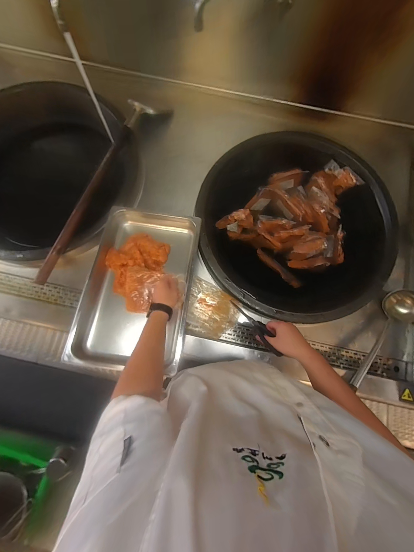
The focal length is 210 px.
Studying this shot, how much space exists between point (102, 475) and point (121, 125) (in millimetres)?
1032

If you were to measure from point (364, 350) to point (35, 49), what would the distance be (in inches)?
76.05

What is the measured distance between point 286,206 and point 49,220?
3.685 feet

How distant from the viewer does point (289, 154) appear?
36.25 inches

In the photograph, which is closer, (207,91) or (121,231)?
(121,231)

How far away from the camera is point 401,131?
2.978ft

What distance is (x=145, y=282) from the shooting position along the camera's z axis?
0.71 m

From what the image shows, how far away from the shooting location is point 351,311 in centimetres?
77.9

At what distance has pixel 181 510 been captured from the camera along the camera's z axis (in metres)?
0.17

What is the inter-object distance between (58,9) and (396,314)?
1357 millimetres

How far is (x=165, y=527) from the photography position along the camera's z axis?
0.533 ft

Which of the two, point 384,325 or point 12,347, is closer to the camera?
point 384,325

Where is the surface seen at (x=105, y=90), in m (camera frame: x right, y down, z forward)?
(-0.433, -0.788, 0.913)

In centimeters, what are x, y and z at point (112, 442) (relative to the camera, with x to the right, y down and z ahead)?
(-12.2, 21.4, 27.6)

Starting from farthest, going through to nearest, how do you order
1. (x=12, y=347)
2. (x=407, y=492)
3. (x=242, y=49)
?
(x=12, y=347)
(x=242, y=49)
(x=407, y=492)

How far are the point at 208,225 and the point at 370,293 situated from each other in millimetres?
652

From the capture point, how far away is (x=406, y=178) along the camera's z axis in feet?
3.15

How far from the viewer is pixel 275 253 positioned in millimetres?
861

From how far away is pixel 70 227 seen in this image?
2.432ft

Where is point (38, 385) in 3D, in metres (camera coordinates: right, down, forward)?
(-1.347, 0.872, 1.715)

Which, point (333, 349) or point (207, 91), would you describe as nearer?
point (333, 349)

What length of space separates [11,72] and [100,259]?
1078mm

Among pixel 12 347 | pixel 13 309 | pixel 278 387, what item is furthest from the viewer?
pixel 12 347
